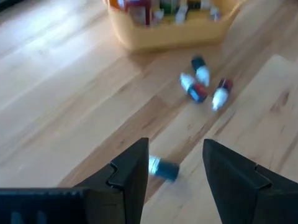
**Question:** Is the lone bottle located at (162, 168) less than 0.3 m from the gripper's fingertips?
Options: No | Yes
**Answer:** Yes

